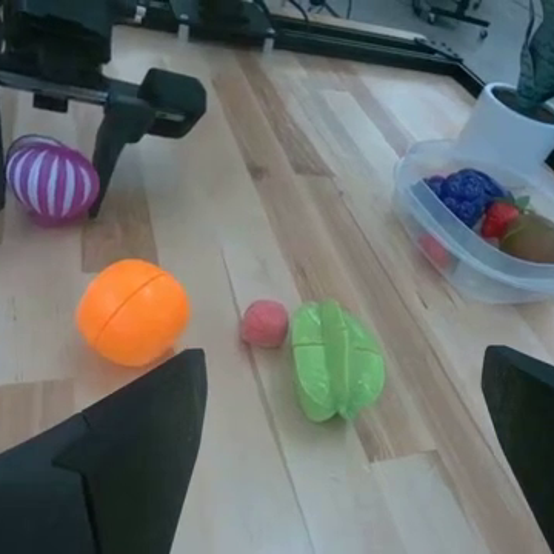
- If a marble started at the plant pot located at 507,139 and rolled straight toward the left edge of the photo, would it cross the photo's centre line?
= yes
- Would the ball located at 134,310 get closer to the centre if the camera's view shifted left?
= yes
